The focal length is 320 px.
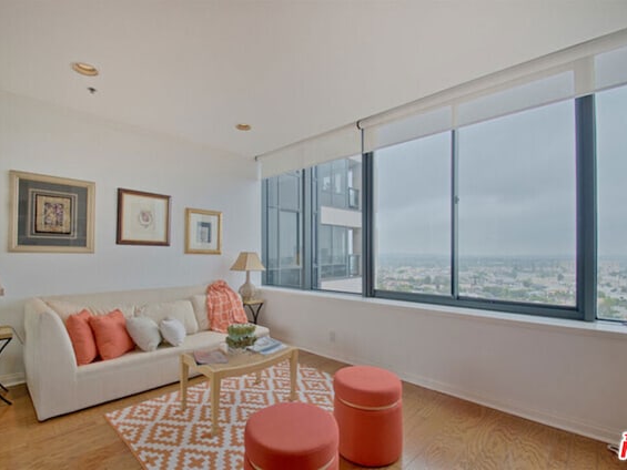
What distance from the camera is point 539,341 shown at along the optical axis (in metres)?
2.39

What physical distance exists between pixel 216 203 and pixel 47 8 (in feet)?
9.10

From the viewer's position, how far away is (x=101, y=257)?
349 cm

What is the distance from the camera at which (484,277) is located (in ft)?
9.69

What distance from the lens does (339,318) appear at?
3.71 meters

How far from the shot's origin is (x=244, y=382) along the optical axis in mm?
3042

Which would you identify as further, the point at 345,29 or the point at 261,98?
the point at 261,98

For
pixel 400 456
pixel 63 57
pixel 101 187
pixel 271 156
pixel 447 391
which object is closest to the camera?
pixel 400 456

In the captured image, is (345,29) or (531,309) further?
(531,309)

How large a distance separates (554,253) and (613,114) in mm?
1114

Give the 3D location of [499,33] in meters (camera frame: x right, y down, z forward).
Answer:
(1.24, -1.34, 2.12)

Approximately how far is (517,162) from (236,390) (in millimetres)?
3207

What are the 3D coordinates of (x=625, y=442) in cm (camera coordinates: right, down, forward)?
(184, 123, 187)

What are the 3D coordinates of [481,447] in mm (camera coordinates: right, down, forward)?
(1090, 1381, 2070)

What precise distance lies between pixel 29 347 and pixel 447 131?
409 centimetres

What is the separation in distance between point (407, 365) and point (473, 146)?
2205 mm

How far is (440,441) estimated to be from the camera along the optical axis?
214 centimetres

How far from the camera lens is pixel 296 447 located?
145 cm

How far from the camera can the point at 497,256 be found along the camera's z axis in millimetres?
2879

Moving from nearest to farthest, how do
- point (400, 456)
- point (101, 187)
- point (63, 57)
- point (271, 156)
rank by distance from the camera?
point (400, 456) → point (63, 57) → point (101, 187) → point (271, 156)

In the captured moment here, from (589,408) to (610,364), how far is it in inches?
13.7

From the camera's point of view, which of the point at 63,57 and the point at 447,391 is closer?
the point at 63,57

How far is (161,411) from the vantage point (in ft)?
8.27
